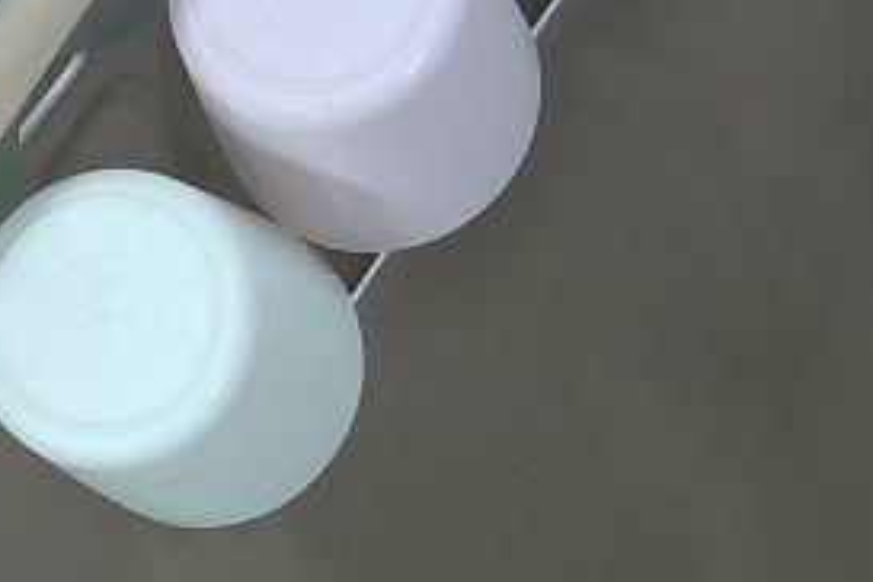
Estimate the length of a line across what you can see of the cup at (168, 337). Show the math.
Physical size ≈ 6.0 cm
Edges: (88, 485), (239, 208)
Size in the image = sqrt((239 - 88)^2 + (485 - 208)^2) = 315 px
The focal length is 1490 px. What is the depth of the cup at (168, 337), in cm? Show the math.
Distance from the camera = focal length * physical size / size in the image = 1490 * 6.0 / 315 = 28.4 cm
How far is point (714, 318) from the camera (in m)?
0.419
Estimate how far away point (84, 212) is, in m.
0.275
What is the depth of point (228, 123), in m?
0.285
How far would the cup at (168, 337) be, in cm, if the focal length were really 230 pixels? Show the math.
Distance from the camera = focal length * physical size / size in the image = 230 * 6.0 / 315 = 4.4 cm
